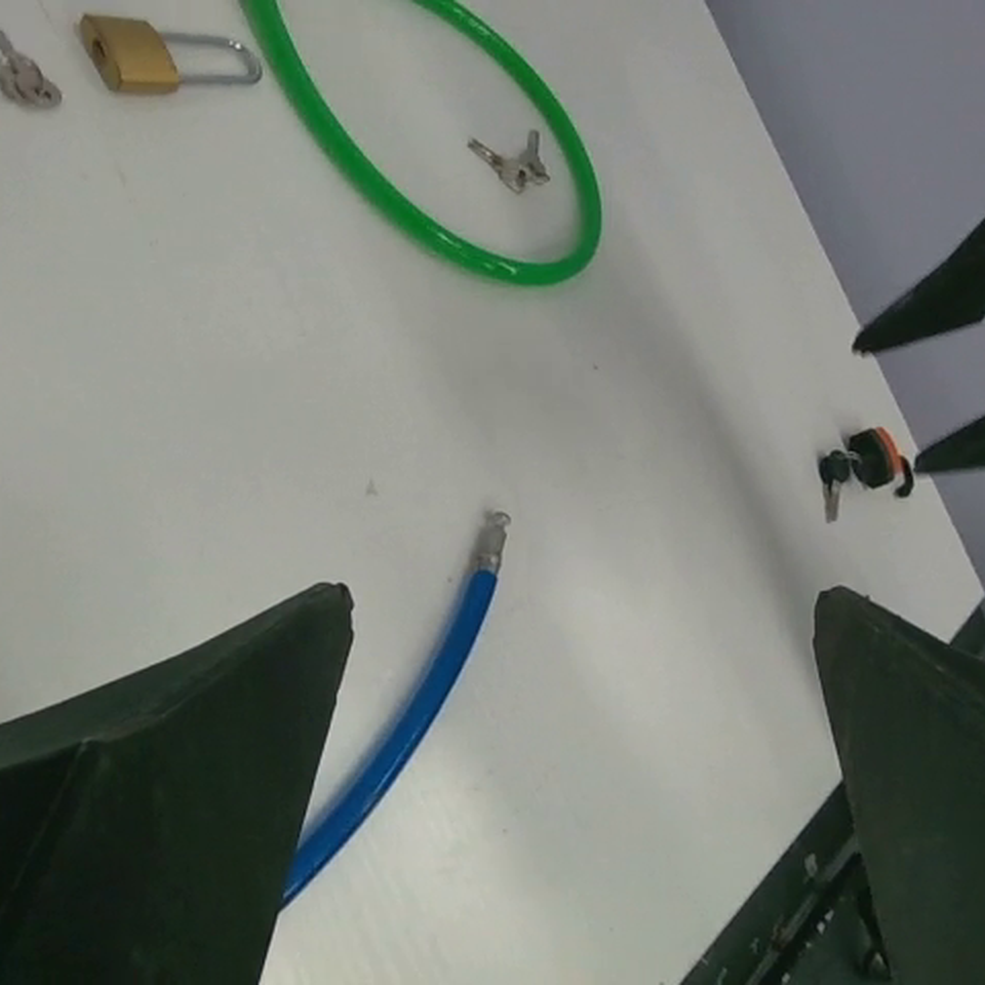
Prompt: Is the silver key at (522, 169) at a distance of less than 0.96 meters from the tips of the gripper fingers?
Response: yes

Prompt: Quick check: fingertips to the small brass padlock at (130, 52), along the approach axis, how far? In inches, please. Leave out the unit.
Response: 10.6

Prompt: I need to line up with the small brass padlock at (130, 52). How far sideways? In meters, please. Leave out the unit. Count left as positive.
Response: +0.188

